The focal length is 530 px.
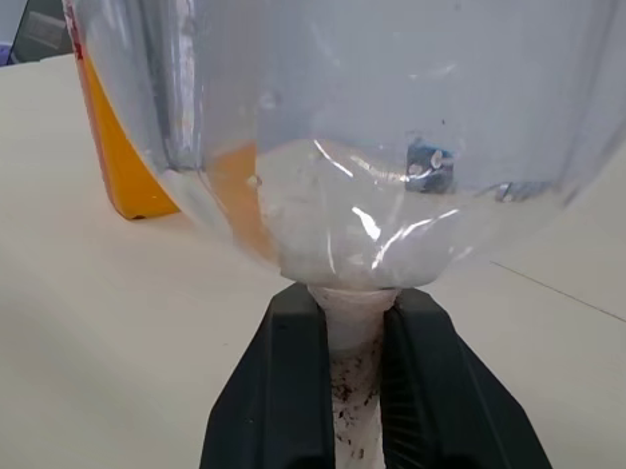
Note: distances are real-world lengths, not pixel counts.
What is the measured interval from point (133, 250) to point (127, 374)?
7.7cm

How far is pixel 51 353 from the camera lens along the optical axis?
17.5 cm

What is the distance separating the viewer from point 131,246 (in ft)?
0.770

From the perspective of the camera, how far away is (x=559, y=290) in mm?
216

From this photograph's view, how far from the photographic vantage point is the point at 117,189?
0.801 feet

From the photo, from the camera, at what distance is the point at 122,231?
0.804 ft

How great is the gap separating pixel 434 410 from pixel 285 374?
0.019 m

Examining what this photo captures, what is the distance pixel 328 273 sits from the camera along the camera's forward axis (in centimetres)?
7.6

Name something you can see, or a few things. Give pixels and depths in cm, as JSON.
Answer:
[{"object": "stem", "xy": [356, 420], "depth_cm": 8.6}]

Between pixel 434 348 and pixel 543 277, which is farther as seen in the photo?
pixel 543 277

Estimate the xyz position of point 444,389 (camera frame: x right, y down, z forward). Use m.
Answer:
(0.016, 0.020, 0.067)

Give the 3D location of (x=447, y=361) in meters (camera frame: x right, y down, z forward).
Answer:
(0.018, 0.017, 0.071)

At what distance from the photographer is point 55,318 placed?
0.625 ft

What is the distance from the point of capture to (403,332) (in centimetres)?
7.5

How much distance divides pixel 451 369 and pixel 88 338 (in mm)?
149
